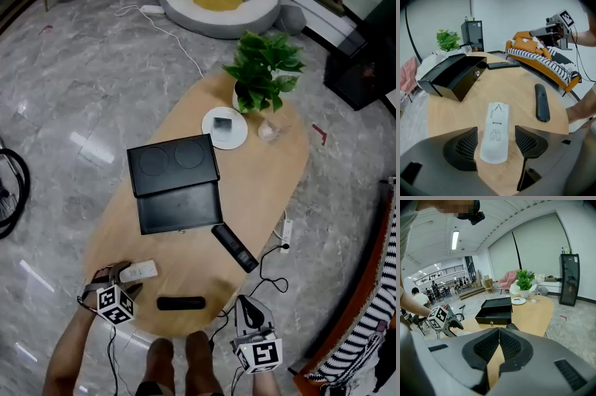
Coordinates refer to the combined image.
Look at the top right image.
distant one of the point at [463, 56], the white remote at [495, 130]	the point at [463, 56]
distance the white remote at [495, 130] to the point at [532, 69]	1684 millimeters
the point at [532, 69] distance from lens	1291 millimeters
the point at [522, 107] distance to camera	161 millimeters
